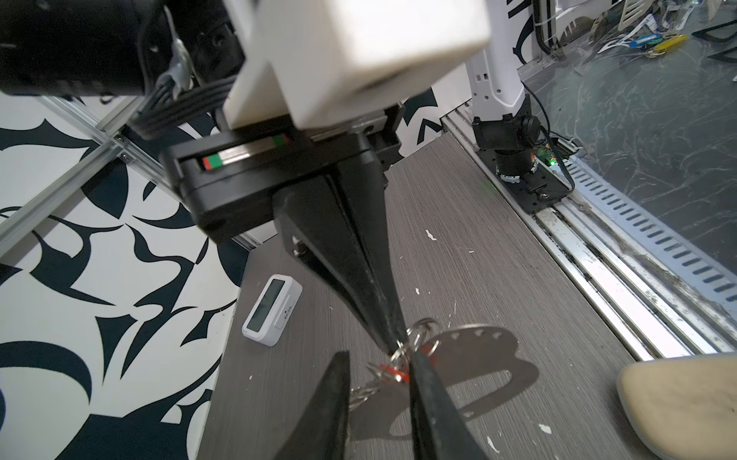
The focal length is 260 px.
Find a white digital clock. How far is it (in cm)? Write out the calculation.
Location: (273, 311)
Edges: (256, 300), (289, 318)
Size in pixels = √((289 - 256)² + (318 - 300)²) = 38 px
Actual size ≈ 8.6 cm
Depth = focal length × actual size / size in pixels = 260 × 8.6 / 38 = 58.8 cm
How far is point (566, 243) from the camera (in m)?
0.383
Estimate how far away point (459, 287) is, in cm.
42.4
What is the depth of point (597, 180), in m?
0.413
